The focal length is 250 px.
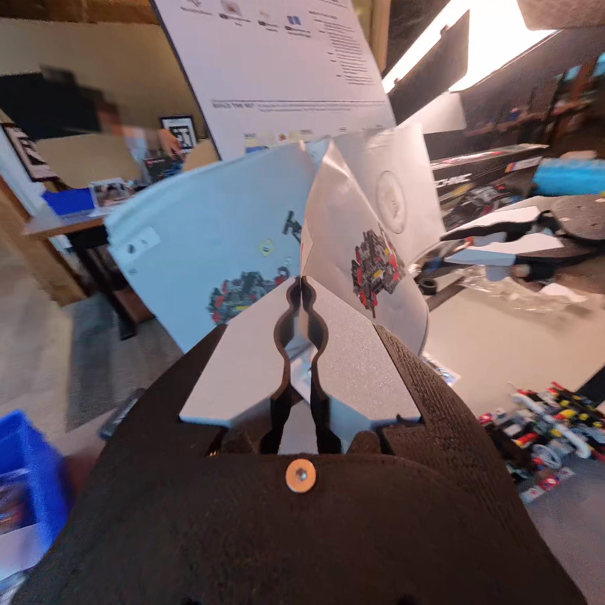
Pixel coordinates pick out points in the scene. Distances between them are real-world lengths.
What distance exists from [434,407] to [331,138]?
12.23 inches

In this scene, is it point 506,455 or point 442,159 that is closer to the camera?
point 506,455

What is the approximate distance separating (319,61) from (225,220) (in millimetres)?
247

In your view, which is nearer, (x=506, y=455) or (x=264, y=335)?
(x=264, y=335)

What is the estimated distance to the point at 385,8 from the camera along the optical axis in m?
3.59

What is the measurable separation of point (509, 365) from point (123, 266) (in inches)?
22.38

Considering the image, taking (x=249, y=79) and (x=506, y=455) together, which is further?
(x=506, y=455)

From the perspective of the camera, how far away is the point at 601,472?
0.30 metres

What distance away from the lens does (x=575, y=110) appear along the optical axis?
3.76 m

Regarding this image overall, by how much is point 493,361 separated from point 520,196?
42.6 cm

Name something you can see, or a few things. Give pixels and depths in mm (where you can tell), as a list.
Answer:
- table (464, 334): 489 mm
- large white instruction sheet (281, 72): 281 mm
- black set box (484, 176): 525 mm
- blue bin (27, 464)

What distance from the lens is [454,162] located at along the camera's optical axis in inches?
19.70

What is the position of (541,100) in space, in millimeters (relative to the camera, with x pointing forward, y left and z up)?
(2786, -2626, 2218)

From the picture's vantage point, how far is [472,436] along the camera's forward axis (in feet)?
0.20

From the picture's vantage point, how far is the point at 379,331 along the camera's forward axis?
94 mm

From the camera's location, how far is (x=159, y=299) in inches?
9.40

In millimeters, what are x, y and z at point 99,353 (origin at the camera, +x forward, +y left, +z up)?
(1521, 1215, -307)

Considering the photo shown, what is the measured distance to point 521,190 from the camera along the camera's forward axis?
0.59m
